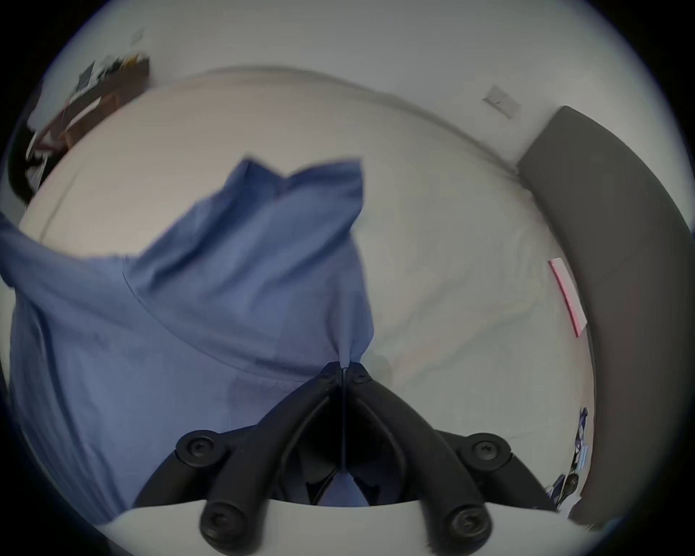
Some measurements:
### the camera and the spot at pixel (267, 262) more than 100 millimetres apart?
yes

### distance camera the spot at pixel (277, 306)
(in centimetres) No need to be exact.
15

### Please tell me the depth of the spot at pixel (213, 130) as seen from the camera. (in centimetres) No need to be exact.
26

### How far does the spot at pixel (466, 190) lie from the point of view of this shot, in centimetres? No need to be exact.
34

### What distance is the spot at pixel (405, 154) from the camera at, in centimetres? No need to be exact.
34

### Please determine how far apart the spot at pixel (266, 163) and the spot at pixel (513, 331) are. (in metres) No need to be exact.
0.41

